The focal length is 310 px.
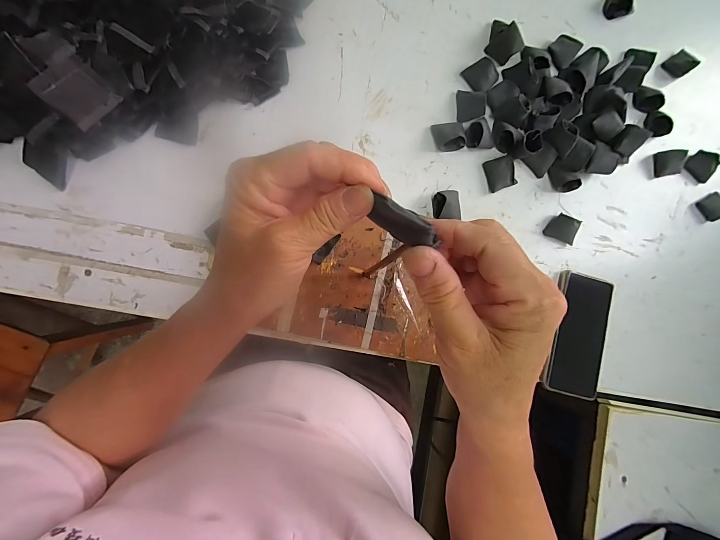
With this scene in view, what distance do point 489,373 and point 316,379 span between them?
10.42 inches

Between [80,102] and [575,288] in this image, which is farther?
[575,288]

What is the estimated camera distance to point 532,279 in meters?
0.141

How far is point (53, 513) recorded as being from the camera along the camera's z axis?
161 mm

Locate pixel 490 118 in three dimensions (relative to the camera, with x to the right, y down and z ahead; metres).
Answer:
(0.181, -0.209, 0.432)

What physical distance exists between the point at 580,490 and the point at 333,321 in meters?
0.437

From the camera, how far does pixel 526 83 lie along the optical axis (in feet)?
1.383

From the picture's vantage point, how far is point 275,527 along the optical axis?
182mm

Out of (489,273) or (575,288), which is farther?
(575,288)

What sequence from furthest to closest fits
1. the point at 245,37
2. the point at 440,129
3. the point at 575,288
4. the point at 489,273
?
1. the point at 575,288
2. the point at 440,129
3. the point at 245,37
4. the point at 489,273

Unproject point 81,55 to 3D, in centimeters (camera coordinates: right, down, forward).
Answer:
(-27.3, -21.0, 30.6)

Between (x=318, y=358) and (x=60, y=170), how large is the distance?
1.251 feet

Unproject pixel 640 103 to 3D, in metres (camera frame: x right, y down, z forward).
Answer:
(0.411, -0.244, 0.458)

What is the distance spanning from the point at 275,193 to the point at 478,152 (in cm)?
36.0

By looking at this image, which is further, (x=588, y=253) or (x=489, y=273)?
(x=588, y=253)

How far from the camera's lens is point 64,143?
329 mm

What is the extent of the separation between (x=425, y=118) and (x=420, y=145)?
3.8 cm

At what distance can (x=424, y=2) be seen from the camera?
43.2 centimetres

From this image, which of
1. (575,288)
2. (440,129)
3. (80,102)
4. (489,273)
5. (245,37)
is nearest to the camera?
(489,273)

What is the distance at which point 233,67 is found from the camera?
36.0 centimetres

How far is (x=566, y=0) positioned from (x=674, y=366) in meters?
0.565

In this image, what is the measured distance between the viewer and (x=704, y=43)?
489 millimetres

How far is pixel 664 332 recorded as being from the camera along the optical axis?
45.8cm
